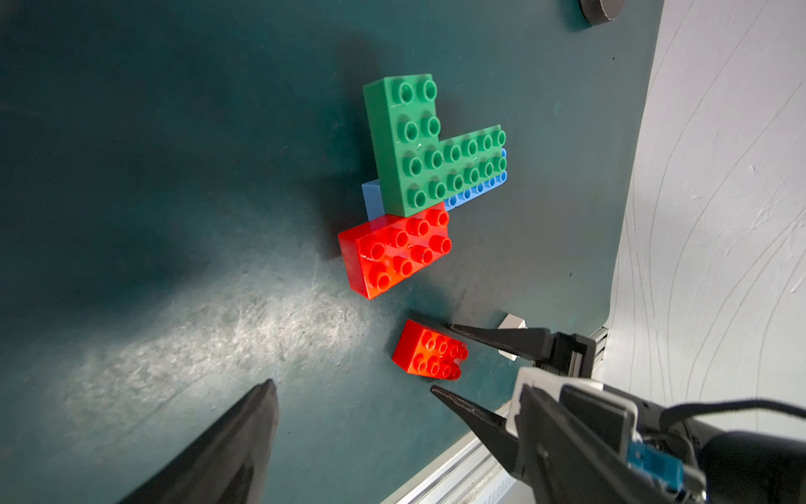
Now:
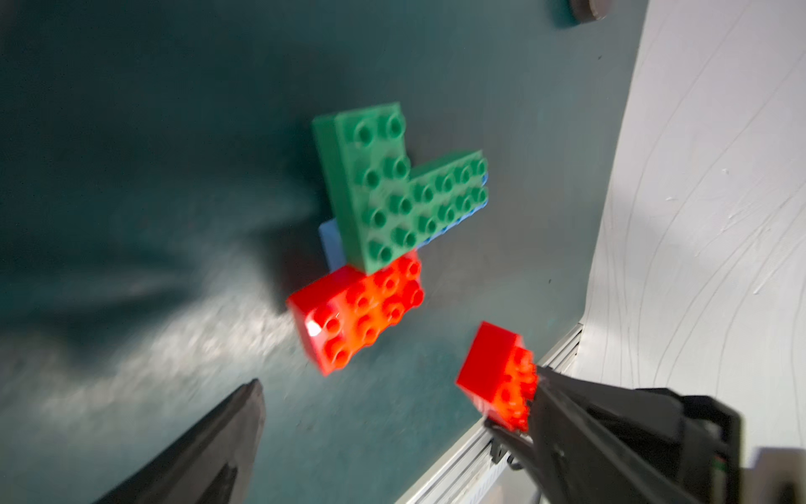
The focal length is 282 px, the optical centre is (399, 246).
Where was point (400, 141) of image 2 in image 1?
[433, 104]
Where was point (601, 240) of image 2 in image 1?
[624, 241]
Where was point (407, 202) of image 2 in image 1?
[438, 156]
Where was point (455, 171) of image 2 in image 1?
[478, 138]
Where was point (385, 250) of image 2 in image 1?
[420, 195]
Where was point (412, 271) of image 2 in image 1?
[441, 221]
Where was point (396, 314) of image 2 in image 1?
[428, 257]
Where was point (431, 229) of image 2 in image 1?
[457, 186]
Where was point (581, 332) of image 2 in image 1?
[606, 336]
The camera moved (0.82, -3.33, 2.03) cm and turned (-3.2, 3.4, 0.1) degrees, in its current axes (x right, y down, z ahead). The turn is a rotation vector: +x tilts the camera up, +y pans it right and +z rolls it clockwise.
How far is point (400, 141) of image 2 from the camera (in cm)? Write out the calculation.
In image 1: (433, 104)
Lens distortion: small, but non-square pixels can throw off triangulation
Estimated depth: about 11.8 cm
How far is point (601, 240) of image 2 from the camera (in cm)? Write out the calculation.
In image 1: (624, 241)
Lens distortion: small
Corrected for the turn = (624, 241) rotated by (3.2, -3.4, -0.1) degrees = (598, 225)
Parallax in y = 225 - 240 = -15 px
Pixels from centre = 225 - 246 = -21 px
Depth = (focal length * move down - pixels from centre * move ahead) / parallax = (282 * (-3.33) - (-21) * 2.03) / (-15) = (-939.06 - (-42.63)) / (-15) = -896.43 / (-15) = 59.8 cm
